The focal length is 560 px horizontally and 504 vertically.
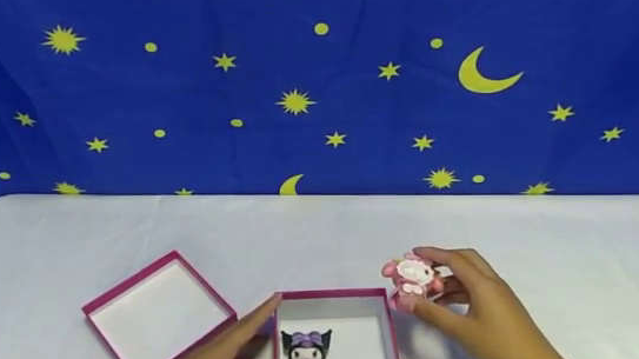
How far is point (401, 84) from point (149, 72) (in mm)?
291

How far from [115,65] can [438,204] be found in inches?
17.77

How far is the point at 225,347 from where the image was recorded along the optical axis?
534 millimetres

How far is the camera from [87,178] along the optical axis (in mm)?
742

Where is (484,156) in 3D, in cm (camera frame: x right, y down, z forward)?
(20.9, -3.4, 72.3)

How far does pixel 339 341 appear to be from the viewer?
619 millimetres

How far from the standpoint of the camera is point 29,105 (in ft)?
2.043

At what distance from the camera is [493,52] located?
606 mm

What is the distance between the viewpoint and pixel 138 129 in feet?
2.222

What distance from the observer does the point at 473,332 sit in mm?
500

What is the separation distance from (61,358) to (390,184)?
44.7 centimetres

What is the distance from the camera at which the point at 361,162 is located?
0.736 m

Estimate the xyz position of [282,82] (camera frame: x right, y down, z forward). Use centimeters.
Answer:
(-4.3, -12.7, 64.2)

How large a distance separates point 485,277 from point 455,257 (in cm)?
3.2

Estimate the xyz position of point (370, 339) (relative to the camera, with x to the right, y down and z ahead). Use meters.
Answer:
(0.052, 0.184, 0.622)

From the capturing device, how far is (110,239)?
720 mm
